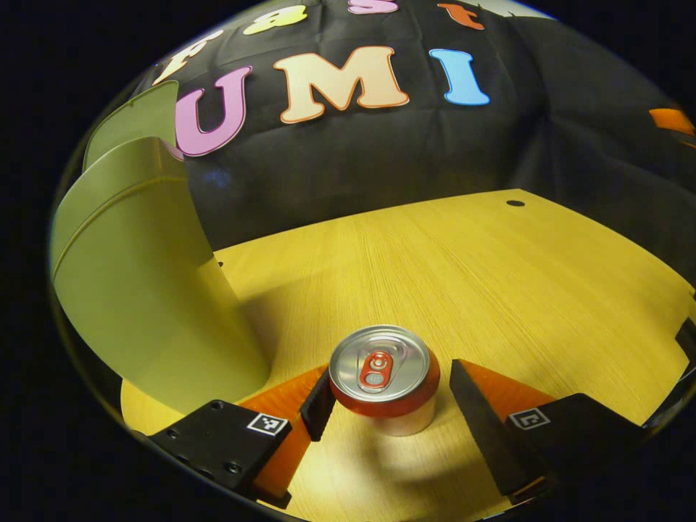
Using depth, how far is the pop can located at (384, 379) from point (520, 275)?
About 27.7 cm

Where along the depth axis is point (251, 159), counting from the camera?
About 53.3 cm

Which is further into the scene, point (520, 275) or the pop can located at (384, 379)?
Point (520, 275)

Report the depth value at point (286, 180).
About 57.6 cm

how far between point (233, 381) and point (251, 159)
About 58.0 cm

Tell which is farther away: point (437, 245) or point (334, 230).
Point (334, 230)

